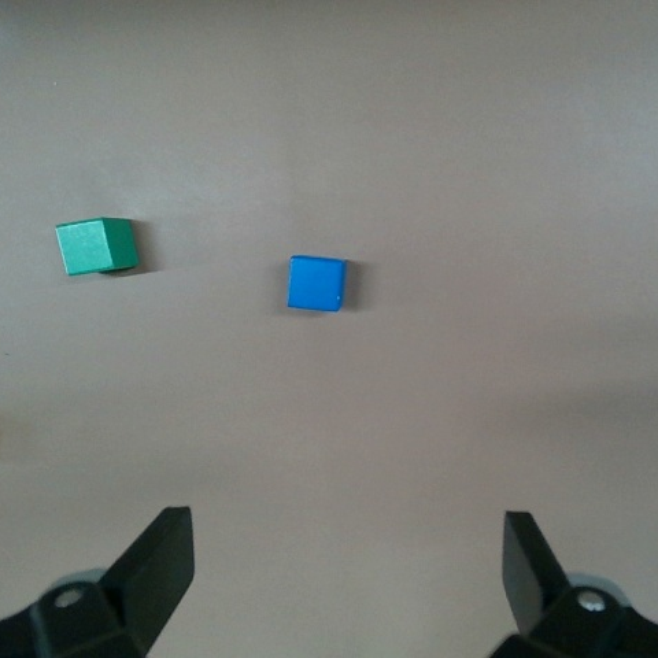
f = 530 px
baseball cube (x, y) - not in view
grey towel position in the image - can't see any grey towel
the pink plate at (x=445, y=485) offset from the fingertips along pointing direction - pink plate not found
